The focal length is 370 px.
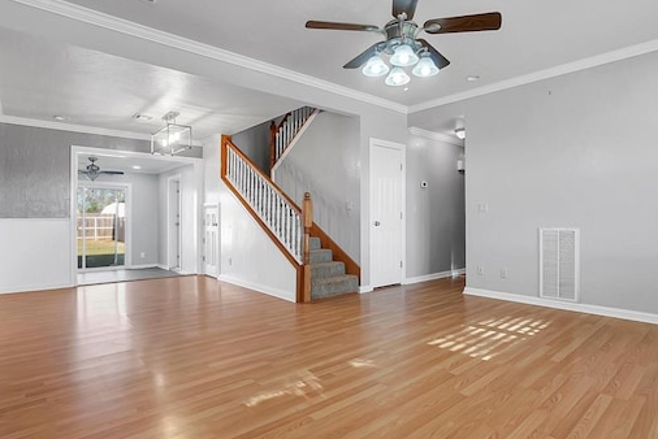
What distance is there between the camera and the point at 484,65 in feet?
13.9

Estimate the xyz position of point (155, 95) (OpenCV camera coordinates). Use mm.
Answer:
(-2147, -1554, 4807)

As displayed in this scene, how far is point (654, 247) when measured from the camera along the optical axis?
357 cm

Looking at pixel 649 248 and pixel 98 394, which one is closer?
pixel 98 394

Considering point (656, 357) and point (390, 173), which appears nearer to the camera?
point (656, 357)

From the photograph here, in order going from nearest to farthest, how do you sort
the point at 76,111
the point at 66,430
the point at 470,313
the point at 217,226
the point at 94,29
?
the point at 66,430 → the point at 94,29 → the point at 470,313 → the point at 76,111 → the point at 217,226

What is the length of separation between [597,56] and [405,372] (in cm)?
400

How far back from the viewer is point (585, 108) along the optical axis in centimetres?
406

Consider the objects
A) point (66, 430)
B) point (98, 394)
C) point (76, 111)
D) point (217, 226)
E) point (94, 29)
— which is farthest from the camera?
point (217, 226)

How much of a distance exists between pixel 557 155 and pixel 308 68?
3.18 meters

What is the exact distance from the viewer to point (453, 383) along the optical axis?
2.44 m

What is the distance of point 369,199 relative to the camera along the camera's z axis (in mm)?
5559

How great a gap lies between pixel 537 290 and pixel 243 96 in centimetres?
441

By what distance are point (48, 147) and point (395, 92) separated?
564 centimetres

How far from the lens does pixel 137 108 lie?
5456 mm

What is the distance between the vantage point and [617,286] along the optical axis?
3.83 meters

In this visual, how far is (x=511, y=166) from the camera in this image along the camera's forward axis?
15.6ft

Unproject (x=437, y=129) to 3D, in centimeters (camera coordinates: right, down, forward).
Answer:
(191, -157, 631)

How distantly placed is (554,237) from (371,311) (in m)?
2.41

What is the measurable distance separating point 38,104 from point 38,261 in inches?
98.3

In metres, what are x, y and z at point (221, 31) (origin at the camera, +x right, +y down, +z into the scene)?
(-1.00, -1.78, 3.59)

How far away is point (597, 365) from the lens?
2.65 metres

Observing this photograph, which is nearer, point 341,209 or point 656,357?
point 656,357
